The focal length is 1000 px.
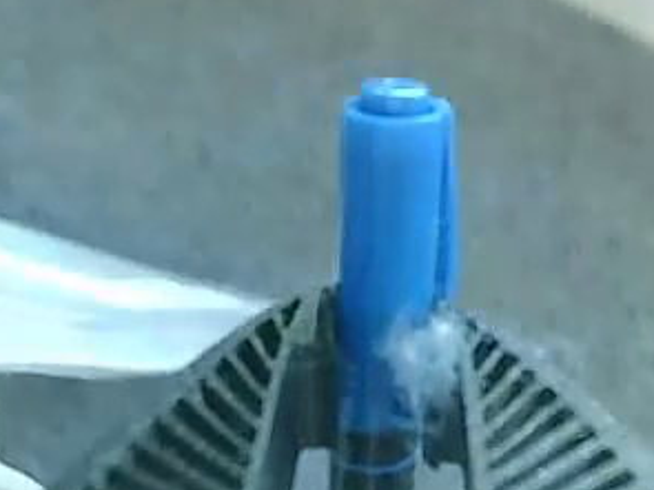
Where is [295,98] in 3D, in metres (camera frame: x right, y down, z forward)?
(-0.015, -0.069, 0.476)

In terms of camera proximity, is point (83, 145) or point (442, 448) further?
point (83, 145)

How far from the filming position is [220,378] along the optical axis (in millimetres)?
114

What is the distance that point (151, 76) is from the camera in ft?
1.596

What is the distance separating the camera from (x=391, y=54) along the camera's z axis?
49.7cm

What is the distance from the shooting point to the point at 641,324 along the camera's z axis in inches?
15.43

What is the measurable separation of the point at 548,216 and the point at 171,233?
15.9 centimetres

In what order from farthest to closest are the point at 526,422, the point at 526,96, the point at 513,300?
1. the point at 526,96
2. the point at 513,300
3. the point at 526,422

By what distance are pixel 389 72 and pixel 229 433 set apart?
1.315 feet

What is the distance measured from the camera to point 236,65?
492 mm

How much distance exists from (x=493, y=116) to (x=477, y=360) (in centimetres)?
36.4

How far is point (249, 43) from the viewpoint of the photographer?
0.503 meters

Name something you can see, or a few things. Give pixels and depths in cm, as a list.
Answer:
- blue pen (397,171): 11.3 cm

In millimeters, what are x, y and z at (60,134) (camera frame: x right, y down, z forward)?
(-118, -50, 461)

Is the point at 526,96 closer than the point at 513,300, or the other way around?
the point at 513,300

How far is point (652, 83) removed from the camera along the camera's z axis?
0.484 m

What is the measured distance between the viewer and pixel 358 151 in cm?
11.4

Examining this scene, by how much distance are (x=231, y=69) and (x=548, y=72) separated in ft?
0.518
